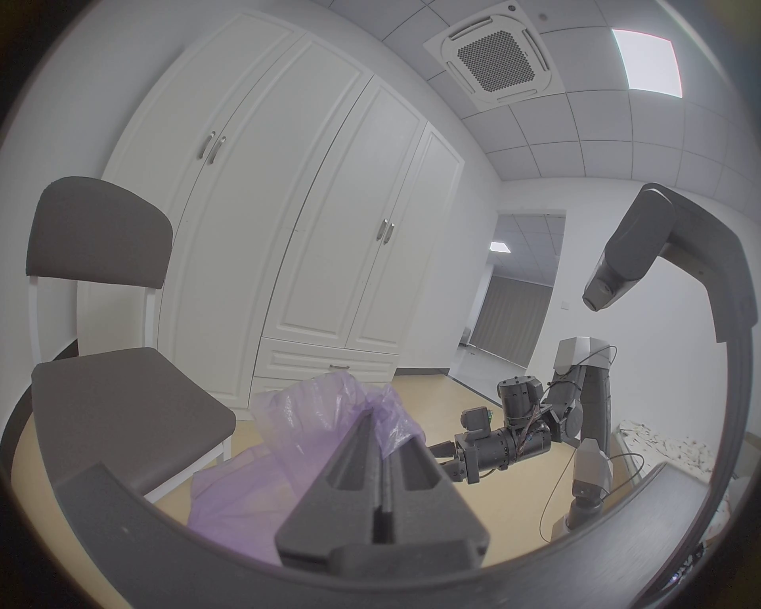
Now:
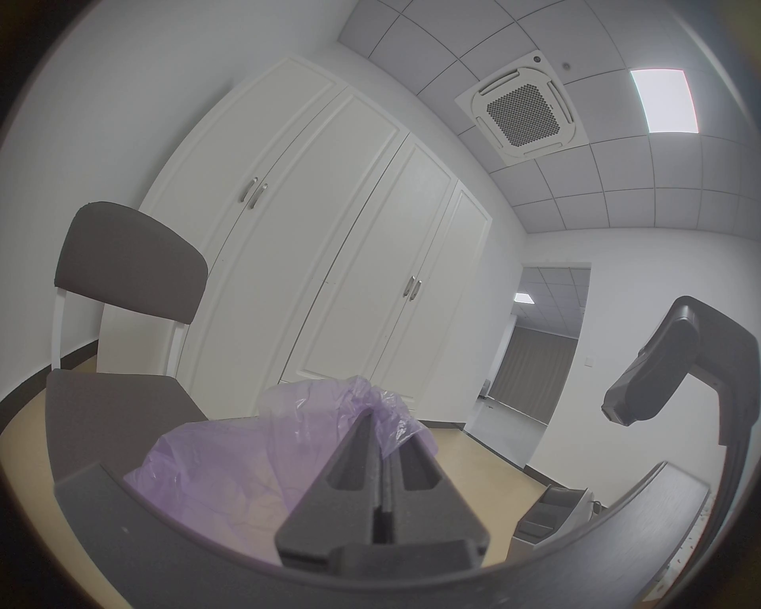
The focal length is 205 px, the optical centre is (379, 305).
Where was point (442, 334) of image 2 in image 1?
[419, 277]
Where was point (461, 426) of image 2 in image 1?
[446, 371]
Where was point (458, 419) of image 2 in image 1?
[442, 365]
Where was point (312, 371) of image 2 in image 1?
[292, 323]
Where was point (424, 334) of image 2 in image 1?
[401, 277]
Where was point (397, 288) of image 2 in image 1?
[370, 232]
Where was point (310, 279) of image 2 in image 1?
[279, 228]
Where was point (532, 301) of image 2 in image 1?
[508, 250]
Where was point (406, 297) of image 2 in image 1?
[379, 241]
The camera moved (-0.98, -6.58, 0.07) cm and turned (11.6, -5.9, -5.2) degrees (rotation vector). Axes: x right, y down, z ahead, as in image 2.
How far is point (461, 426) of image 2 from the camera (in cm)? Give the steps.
In image 1: (446, 371)
Lens distortion: too large to triangulate
Depth by eye ≈ 235.1 cm
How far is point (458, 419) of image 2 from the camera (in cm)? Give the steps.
In image 1: (442, 365)
Lens distortion: too large to triangulate
Depth by eye ≈ 228.8 cm
